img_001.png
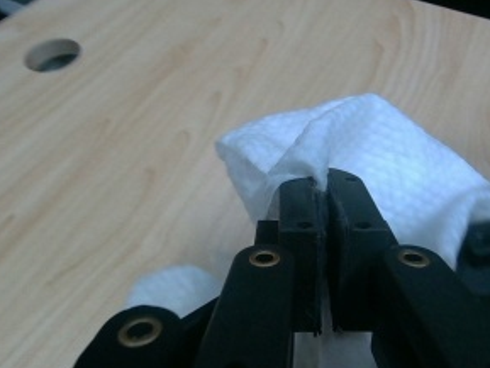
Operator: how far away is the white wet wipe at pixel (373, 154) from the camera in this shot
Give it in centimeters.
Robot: about 13.5 cm
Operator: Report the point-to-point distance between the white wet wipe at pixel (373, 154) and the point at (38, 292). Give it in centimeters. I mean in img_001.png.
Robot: about 21.0 cm
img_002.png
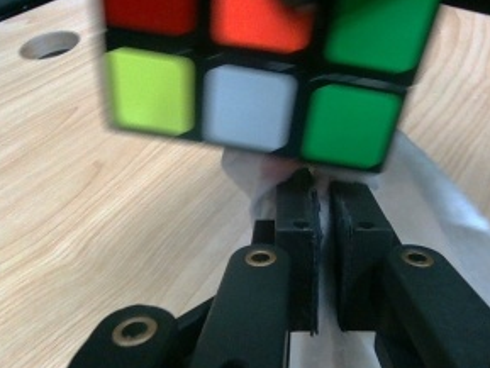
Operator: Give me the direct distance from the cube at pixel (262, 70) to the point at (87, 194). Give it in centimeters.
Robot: about 14.9 cm
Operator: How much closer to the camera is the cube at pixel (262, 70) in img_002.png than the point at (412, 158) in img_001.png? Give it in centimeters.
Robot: 3.3 cm
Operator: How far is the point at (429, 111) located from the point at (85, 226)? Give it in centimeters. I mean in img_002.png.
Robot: about 21.6 cm
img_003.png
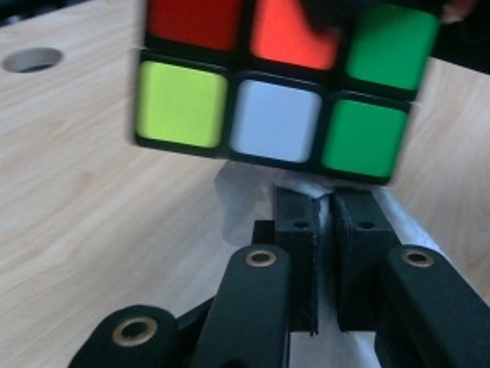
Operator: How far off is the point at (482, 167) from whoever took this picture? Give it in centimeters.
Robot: about 24.3 cm
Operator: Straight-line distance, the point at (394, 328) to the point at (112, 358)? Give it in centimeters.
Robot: about 4.9 cm
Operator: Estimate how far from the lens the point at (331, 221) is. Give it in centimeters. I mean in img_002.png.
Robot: about 9.1 cm
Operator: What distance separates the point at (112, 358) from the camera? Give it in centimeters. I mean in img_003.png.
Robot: about 5.4 cm
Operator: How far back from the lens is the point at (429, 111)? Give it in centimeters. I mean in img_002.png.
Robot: about 22.9 cm
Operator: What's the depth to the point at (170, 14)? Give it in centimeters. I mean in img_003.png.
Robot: about 6.6 cm
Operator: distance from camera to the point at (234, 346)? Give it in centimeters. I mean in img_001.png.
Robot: about 5.2 cm
